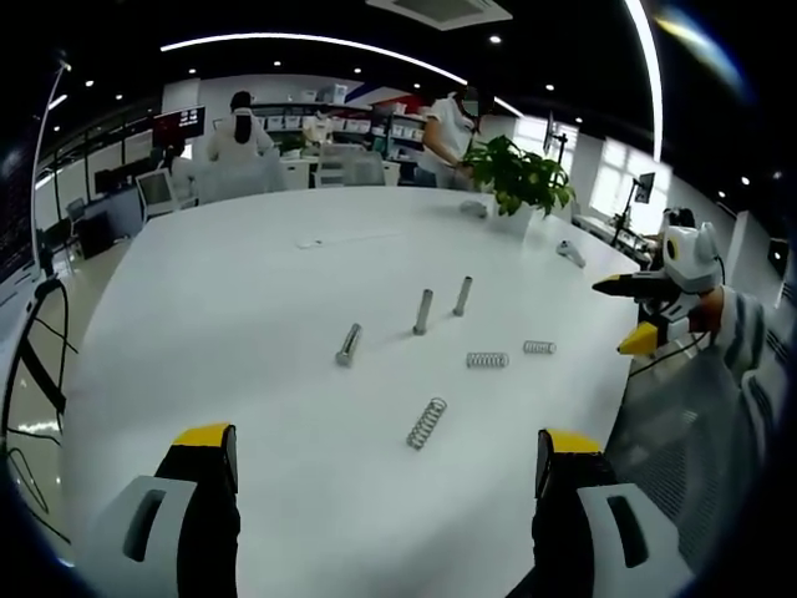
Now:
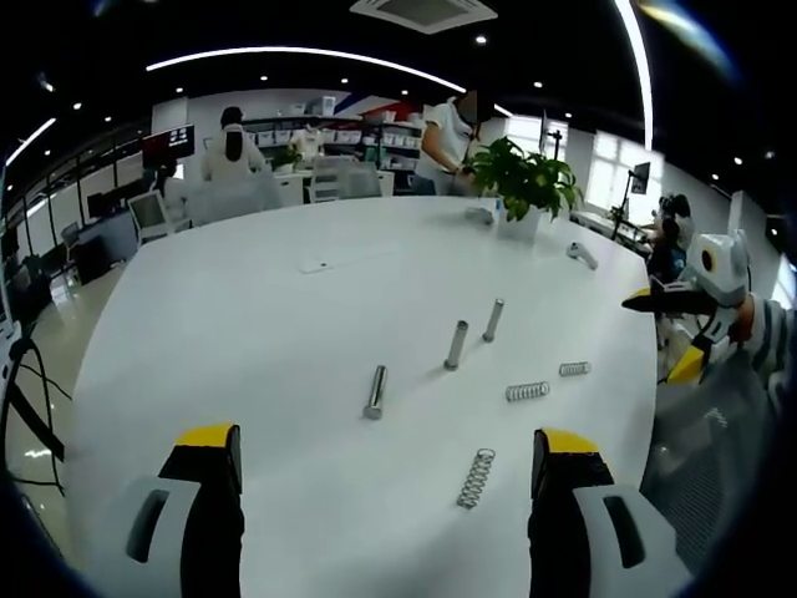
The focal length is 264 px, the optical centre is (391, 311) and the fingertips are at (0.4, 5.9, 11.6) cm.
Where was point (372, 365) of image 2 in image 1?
[349, 324]
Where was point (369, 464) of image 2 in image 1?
[334, 400]
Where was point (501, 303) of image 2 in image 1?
[470, 277]
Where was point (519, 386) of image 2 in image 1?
[480, 354]
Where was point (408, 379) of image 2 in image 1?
[379, 337]
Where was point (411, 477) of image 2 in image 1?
[369, 415]
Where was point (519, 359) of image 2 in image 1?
[487, 334]
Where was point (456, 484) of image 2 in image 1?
[408, 425]
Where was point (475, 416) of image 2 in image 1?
[434, 374]
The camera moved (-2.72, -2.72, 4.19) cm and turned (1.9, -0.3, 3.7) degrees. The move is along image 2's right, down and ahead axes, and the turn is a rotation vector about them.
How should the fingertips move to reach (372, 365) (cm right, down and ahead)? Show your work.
Match in image 1: (349, 324)
Lens distortion: small
Without the rotation = (349, 324) rotated by (-1.9, 0.3, -3.7) degrees = (352, 335)
Shift in y = 335 - 365 = -30 px
Pixels from centre = 335 - 311 = 24 px
Depth = (focal length * move down - pixels from centre * move ahead) / shift = (264 * (-2.72) - 24 * 4.19) / (-30) = (-718.08 - 100.56) / (-30) = -818.64 / (-30) = 27.3 cm
Right of the camera = (x - centre x) * depth / focal length = (372 - 391) * 27.3 / 264 = -2.0 cm
Down from the camera = (y - centre y) * depth / focal length = (365 - 311) * 27.3 / 264 = 5.6 cm
Offset = (right, down, depth) - fingertips = (-2.0, 5.6, 27.3) - (0.4, 5.9, 11.6) = (-2.4, -0.3, 15.7) cm
Between the fingers? no
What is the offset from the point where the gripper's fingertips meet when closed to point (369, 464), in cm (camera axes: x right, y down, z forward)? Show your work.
Match in image 1: (334, 400)
Lens distortion: too large to triangulate
Depth: about 18.4 cm
Right of the camera: about -1.8 cm
Down from the camera: about 12.1 cm
Offset = (right, down, depth) - fingertips = (-1.8, 12.1, 18.4) - (0.4, 5.9, 11.6) = (-2.2, 6.2, 6.8) cm
Between the fingers? no
